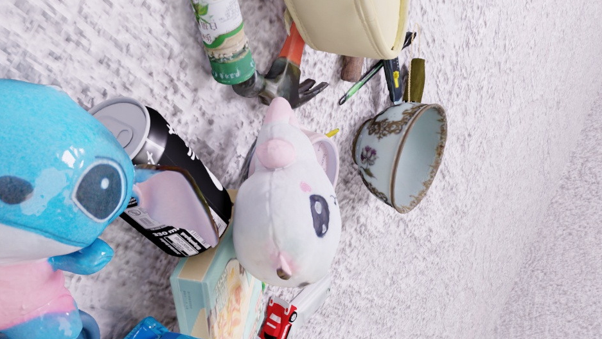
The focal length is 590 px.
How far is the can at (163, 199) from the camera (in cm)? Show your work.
Edge pixels: (91, 108), (212, 246)
Actual span: about 15.3 cm
Apparent span = sqrt((212 - 91)^2 + (246 - 108)^2) = 184 px
Distance from the camera = focal length * actual span / apparent span = 590 * 15.3 / 184 = 49.1 cm
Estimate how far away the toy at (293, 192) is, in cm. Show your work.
Edge pixels: (287, 102), (253, 275)
Actual span: about 16.8 cm
Apparent span = sqrt((287 - 253)^2 + (275 - 102)^2) = 176 px
Distance from the camera = focal length * actual span / apparent span = 590 * 16.8 / 176 = 56.3 cm
